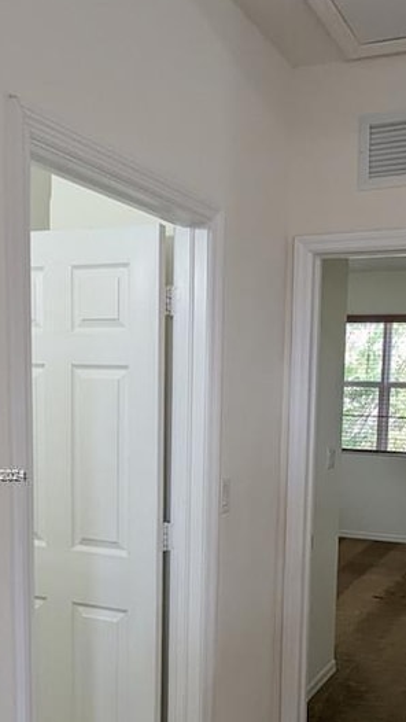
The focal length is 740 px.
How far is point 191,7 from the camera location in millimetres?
2260

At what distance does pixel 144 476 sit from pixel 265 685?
108 centimetres

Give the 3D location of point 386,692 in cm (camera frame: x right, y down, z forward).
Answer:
(95, 173, 359)

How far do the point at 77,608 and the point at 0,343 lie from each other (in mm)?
1268

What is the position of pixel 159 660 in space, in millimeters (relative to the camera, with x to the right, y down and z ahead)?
(-144, 981, 2329)

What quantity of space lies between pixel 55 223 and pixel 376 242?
1161 millimetres

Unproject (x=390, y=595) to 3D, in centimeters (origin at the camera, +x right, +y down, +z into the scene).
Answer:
(145, 181, 542)

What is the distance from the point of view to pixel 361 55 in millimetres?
2764

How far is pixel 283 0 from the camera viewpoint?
8.07ft

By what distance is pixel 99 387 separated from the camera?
2434 millimetres

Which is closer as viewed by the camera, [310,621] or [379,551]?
[310,621]

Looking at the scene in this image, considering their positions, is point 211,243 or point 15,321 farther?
point 211,243

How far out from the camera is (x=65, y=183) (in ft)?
9.19

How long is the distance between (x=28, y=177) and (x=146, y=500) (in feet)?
3.52

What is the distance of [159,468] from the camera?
2.32 meters

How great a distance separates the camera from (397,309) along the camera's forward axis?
7.43 meters

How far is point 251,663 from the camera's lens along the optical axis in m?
2.64

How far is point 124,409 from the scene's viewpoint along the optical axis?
7.82 ft

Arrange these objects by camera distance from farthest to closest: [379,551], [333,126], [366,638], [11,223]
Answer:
[379,551], [366,638], [333,126], [11,223]

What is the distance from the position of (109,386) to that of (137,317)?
9.5 inches

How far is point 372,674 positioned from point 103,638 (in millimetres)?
2079

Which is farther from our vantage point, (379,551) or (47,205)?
(379,551)

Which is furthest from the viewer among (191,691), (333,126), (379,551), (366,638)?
(379,551)
